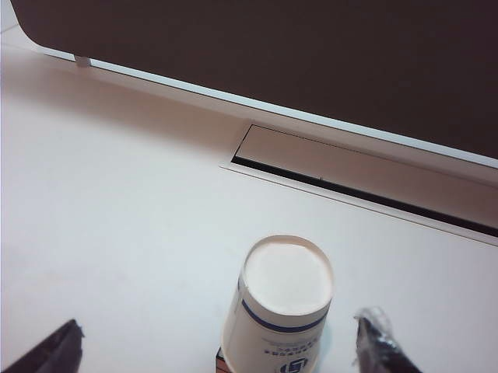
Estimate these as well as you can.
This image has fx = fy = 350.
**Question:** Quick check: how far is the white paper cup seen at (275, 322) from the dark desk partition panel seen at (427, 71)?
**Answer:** The dark desk partition panel seen at (427, 71) lies at a distance from the white paper cup seen at (275, 322) of about 15.4 inches.

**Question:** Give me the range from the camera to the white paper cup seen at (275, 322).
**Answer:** The depth of the white paper cup seen at (275, 322) is 7.4 inches.

